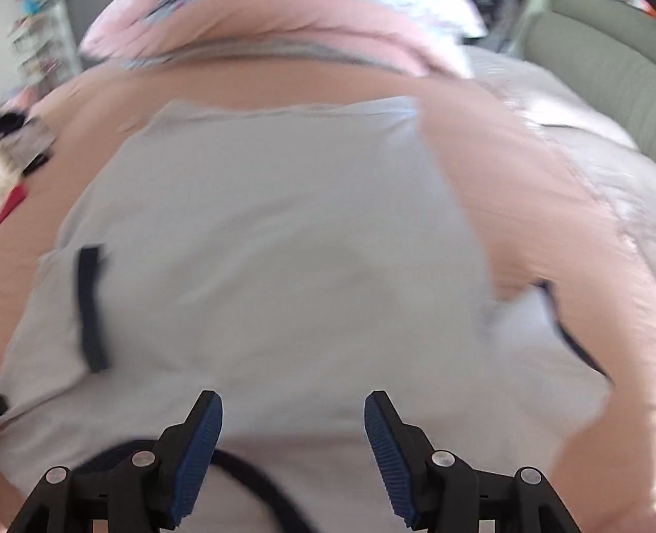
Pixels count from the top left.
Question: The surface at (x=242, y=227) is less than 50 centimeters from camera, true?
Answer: Yes.

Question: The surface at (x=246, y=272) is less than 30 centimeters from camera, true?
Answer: Yes.

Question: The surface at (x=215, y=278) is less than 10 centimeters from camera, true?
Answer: No.

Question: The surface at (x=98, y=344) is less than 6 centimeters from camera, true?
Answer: No.

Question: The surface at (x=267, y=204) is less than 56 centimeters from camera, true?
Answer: Yes.

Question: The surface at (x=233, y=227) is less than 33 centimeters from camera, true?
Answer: Yes.

